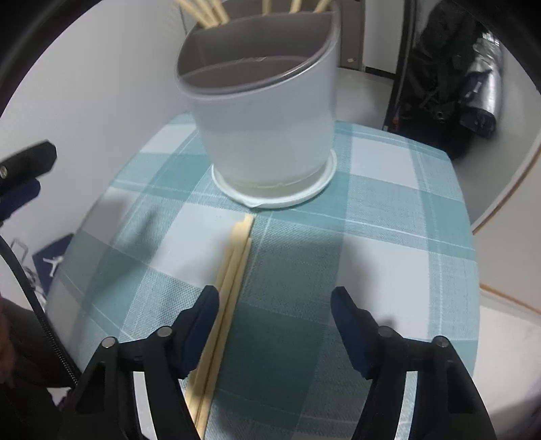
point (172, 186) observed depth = 20cm
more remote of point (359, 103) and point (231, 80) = point (359, 103)
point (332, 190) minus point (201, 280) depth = 4cm
